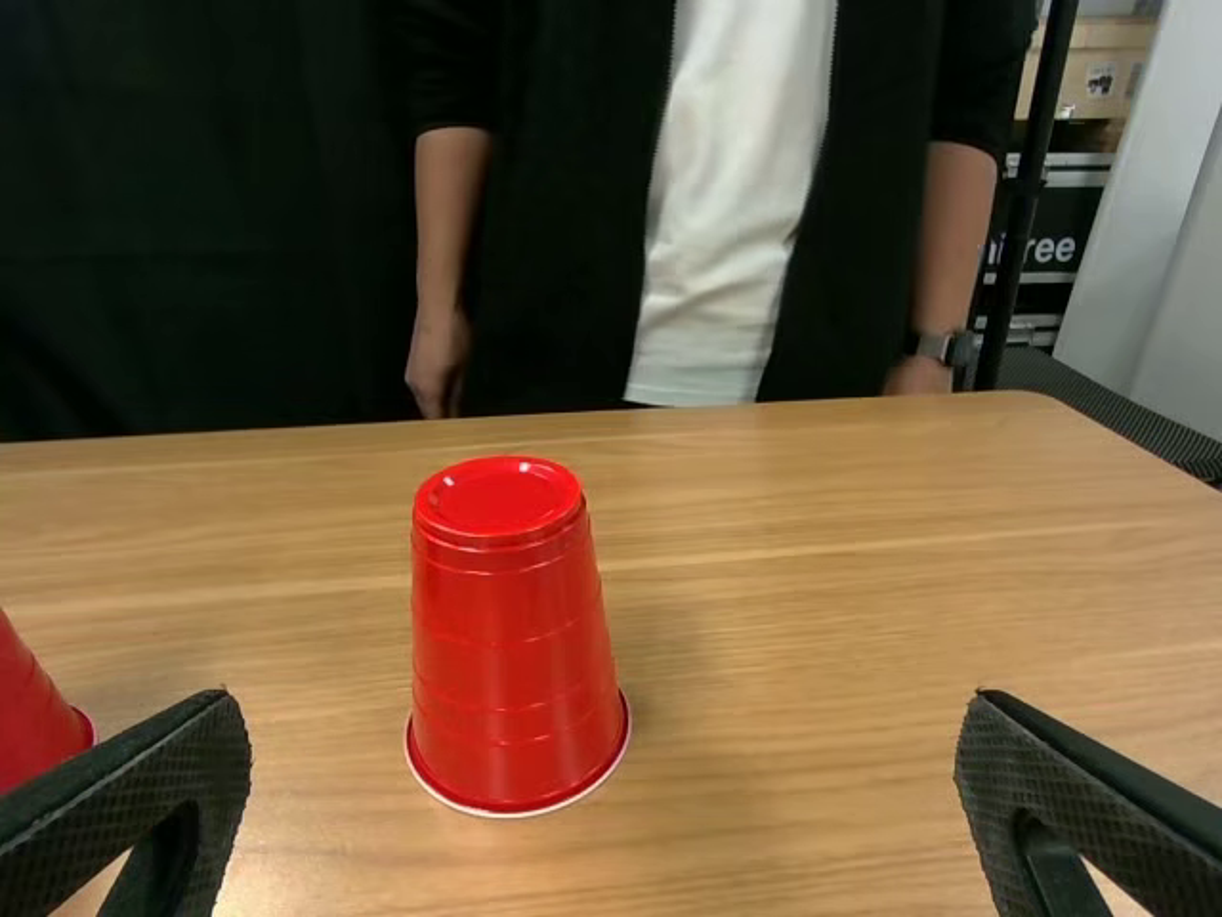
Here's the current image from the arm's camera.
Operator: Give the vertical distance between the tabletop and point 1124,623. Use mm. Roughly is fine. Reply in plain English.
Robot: Its height is 0mm.
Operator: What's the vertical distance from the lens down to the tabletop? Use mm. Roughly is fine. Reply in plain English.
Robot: It's 244mm up.
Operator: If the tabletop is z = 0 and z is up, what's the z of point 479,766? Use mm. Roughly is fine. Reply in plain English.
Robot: It's 22mm up.
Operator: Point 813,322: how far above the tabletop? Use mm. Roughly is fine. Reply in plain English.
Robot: It's 59mm up.
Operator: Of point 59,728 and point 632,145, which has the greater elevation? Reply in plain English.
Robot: Point 632,145 is higher.
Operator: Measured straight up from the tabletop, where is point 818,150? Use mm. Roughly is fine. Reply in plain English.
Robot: Its height is 201mm.
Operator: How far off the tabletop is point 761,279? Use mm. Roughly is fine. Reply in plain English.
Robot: It's 97mm up.
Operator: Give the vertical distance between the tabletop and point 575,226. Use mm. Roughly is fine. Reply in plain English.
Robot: It's 145mm up.
